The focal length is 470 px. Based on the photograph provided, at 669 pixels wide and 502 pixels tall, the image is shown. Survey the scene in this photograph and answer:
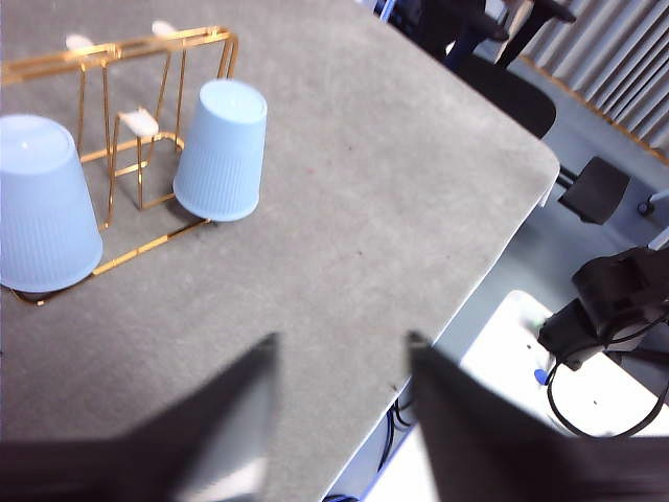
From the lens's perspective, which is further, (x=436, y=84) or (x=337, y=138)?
(x=436, y=84)

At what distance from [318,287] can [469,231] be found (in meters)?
0.24

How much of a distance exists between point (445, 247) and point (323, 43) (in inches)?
16.25

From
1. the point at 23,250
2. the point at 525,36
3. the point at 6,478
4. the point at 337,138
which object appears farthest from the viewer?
the point at 525,36

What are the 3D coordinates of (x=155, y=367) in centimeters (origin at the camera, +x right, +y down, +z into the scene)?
(-15.1, 9.4, 38.6)

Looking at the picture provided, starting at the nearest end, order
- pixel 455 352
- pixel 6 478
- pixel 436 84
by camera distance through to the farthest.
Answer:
pixel 6 478 < pixel 455 352 < pixel 436 84

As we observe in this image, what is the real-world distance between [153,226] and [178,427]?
416 mm

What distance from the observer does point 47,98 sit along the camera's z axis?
509 mm

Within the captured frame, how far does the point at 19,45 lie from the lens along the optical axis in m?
0.54

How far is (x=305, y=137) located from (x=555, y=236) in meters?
1.63

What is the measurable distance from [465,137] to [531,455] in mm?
741

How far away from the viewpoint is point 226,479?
0.09 metres

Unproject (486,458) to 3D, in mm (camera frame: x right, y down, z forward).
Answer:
(23, 33, 76)

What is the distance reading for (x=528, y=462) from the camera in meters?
0.06

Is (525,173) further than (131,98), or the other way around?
(525,173)

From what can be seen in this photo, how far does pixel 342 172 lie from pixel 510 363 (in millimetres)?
303

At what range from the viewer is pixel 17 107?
0.49 metres

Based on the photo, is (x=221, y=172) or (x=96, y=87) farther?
(x=96, y=87)

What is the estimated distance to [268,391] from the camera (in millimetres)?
113

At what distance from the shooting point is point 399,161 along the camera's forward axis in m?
0.66

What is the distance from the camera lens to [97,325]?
0.39m

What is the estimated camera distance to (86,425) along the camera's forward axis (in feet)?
1.14

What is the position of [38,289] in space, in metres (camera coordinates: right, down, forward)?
(-0.222, 0.027, 0.348)
